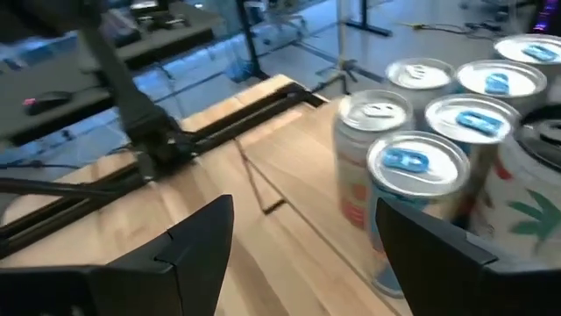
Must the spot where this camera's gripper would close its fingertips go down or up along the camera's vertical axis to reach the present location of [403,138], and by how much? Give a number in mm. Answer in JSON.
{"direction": "up", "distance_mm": 31}

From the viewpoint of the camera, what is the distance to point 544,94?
0.185 metres

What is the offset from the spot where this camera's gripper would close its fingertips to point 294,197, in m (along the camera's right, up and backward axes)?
(0.000, -0.028, -0.222)

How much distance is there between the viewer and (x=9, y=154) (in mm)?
2440

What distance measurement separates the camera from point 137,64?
884 mm

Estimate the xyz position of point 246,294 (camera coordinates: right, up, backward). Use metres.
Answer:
(-0.057, -0.196, -0.407)

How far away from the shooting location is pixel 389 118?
0.213 meters

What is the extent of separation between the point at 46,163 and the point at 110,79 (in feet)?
7.789

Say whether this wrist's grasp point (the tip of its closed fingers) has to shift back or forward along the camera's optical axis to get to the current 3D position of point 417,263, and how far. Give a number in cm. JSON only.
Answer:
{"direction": "back", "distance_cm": 2.9}

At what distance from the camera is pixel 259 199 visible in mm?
530

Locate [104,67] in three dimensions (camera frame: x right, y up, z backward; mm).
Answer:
(-332, 166, -515)

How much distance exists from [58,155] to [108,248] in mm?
2394

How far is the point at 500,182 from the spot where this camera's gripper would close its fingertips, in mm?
106

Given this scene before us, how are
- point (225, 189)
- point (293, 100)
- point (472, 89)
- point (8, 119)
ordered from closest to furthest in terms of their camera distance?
point (472, 89)
point (225, 189)
point (293, 100)
point (8, 119)

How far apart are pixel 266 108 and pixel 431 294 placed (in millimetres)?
695

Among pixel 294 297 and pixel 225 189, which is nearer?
pixel 294 297

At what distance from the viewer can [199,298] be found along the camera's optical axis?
7.1 centimetres

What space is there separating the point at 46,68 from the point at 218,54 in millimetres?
2396

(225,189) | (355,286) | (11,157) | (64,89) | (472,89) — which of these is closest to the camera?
(472,89)

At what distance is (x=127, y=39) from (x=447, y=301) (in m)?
1.082

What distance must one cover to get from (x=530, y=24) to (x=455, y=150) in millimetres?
2918

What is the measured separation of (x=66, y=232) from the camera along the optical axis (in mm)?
558

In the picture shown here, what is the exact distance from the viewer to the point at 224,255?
0.091 meters

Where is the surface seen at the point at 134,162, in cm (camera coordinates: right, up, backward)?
(-35.5, -1.1, -66.1)

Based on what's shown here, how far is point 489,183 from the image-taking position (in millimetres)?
156

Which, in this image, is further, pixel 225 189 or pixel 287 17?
pixel 287 17

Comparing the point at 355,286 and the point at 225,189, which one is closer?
the point at 355,286
